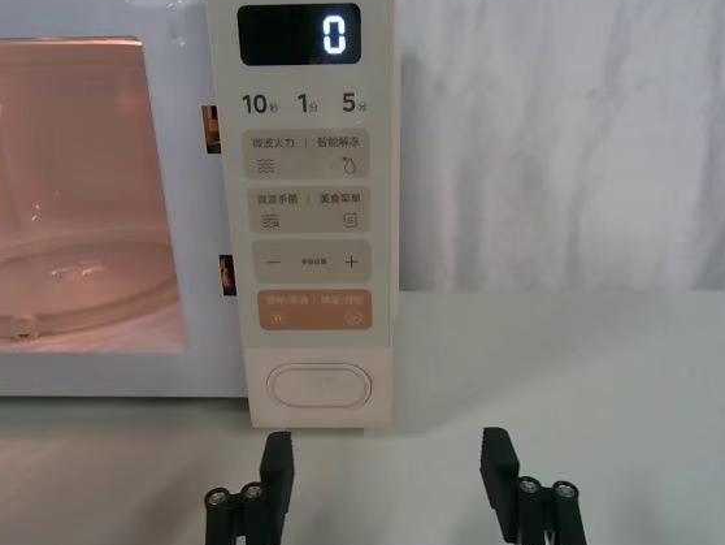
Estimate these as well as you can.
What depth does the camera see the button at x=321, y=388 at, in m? It's about 0.282 m away.
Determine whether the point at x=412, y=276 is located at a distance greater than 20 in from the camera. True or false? true
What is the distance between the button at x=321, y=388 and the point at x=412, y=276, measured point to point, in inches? The distance is about 13.0 in.
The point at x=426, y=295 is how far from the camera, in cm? The camera is 49.3 cm from the point at x=426, y=295.
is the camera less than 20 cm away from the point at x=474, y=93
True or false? false
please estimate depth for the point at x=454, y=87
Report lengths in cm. It's about 52.2 cm away.
